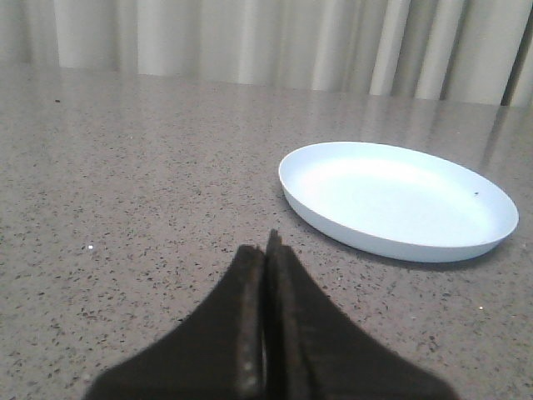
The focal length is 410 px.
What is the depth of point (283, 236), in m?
0.285
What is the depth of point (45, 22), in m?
0.697
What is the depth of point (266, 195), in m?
0.339
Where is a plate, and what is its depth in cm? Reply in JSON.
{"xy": [396, 200], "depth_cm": 35.0}
